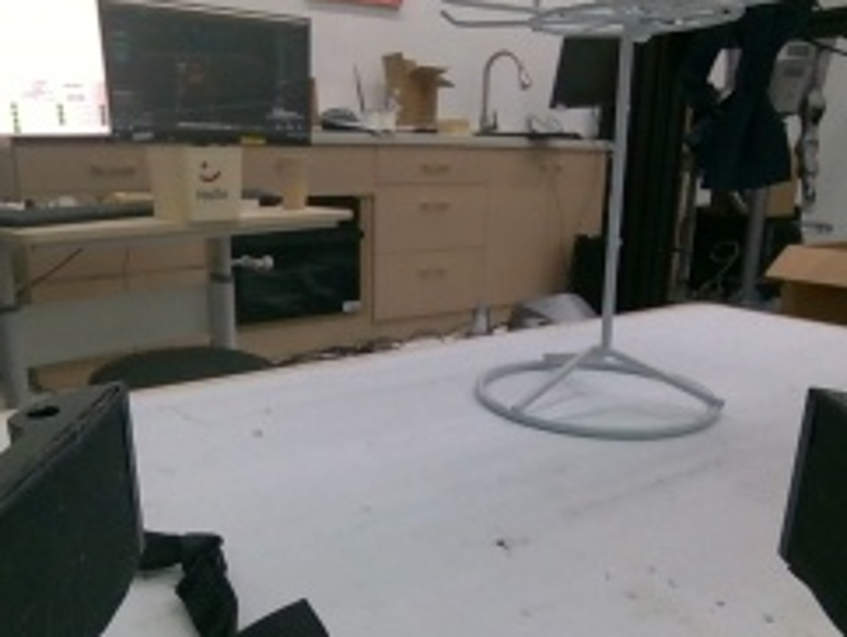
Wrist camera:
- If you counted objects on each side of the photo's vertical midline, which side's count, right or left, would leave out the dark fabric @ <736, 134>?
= left
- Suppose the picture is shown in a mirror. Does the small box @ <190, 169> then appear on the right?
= yes
